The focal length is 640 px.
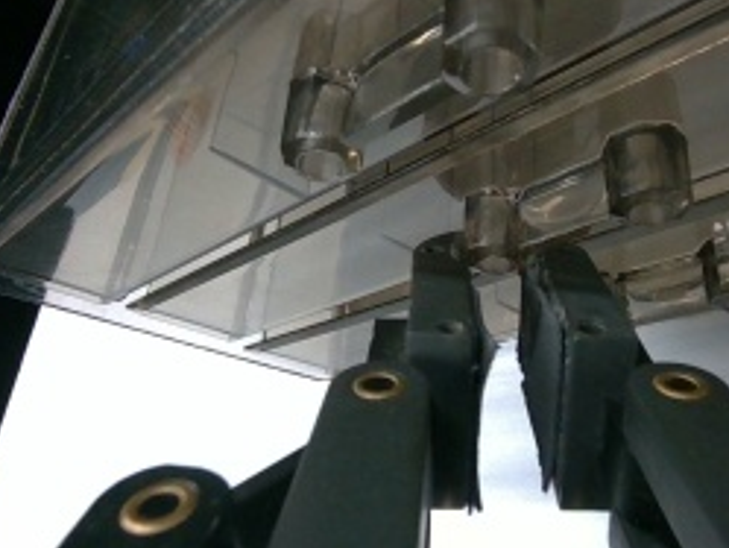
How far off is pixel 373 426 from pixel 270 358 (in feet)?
0.369

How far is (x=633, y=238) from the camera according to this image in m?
0.084

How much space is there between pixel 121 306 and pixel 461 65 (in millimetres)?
113

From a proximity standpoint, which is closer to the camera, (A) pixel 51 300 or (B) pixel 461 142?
(B) pixel 461 142

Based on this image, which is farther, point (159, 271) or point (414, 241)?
point (159, 271)

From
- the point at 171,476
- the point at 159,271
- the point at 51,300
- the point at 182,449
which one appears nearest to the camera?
the point at 171,476

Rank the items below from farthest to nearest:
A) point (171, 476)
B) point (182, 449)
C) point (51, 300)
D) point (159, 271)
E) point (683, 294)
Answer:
point (182, 449)
point (51, 300)
point (159, 271)
point (683, 294)
point (171, 476)

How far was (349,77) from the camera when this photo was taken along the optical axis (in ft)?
0.204

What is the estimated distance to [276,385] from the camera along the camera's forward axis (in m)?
0.219

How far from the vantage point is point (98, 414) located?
1.064 feet

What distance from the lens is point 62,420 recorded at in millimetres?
357

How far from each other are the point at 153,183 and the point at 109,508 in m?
0.042

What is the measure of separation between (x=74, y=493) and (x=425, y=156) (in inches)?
11.86

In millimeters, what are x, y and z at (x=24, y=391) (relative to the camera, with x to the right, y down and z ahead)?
(-209, 72, 424)

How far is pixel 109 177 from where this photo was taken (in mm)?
86

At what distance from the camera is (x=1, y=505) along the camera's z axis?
382 millimetres

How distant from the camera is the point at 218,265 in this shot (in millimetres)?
111

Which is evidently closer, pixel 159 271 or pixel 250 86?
pixel 250 86

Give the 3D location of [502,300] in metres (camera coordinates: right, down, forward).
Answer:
(0.027, 0.005, 0.121)

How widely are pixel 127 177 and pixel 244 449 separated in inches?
6.02

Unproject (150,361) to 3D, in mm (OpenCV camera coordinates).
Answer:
(-94, 39, 299)

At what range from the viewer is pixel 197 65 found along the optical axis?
0.063 m

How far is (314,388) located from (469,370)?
0.133m
